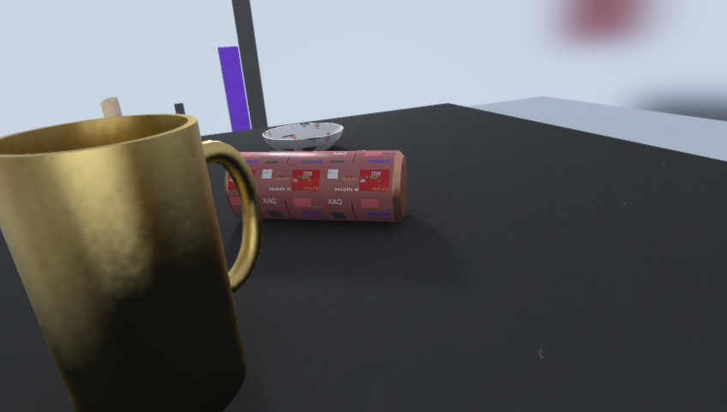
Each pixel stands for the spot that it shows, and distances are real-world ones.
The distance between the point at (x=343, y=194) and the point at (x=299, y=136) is 29.7 cm.
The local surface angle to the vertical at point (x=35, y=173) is 0 deg.
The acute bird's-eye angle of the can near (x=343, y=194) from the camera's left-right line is 11 deg.
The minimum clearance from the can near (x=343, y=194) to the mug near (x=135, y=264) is 9.2 cm.
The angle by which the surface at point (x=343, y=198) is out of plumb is 1 deg.
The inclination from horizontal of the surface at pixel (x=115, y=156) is 90 deg.
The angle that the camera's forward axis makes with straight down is 68 deg.
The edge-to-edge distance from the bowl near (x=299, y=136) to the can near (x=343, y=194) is 13.2 cm.
